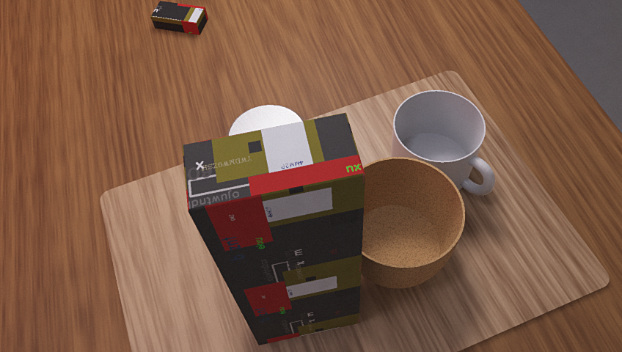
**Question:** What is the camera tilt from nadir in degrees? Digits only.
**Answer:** 32

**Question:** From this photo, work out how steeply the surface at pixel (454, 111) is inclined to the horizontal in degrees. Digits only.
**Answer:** 89

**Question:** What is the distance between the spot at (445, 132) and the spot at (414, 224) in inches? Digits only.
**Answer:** 4.3

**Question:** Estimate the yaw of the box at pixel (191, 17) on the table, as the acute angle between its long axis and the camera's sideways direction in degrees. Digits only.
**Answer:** 15

